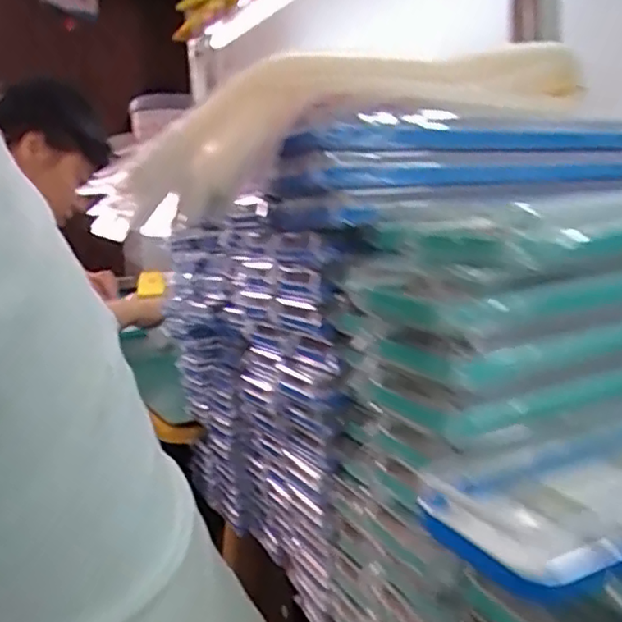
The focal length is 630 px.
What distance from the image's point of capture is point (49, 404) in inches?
6.64

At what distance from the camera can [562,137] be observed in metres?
0.405

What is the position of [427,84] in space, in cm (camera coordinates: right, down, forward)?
(7.1, -13.9, 38.5)

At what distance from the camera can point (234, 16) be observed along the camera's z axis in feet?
5.656

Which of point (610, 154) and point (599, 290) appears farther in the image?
point (610, 154)

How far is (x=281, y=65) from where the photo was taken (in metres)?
0.351

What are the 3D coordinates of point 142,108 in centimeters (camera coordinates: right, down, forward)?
(-64.9, -77.9, 241.8)

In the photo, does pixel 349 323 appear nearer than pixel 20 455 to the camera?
No

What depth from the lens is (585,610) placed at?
0.202 metres

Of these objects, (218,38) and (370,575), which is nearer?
(370,575)

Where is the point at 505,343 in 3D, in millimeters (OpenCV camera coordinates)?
(71, 12, 230)

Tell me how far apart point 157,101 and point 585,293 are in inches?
97.55

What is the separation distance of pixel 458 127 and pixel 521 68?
0.115 m

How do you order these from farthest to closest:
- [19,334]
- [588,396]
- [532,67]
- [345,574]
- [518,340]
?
[532,67], [345,574], [588,396], [518,340], [19,334]

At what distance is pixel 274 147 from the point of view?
35.3 centimetres

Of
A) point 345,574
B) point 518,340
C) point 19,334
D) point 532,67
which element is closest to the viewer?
point 19,334

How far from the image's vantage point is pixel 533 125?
386mm

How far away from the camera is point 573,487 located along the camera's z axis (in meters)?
0.248

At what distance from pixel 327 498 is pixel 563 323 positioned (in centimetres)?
18.2

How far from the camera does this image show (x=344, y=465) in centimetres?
35.9

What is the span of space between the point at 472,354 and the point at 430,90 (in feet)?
0.740

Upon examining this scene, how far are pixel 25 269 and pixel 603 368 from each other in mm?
219
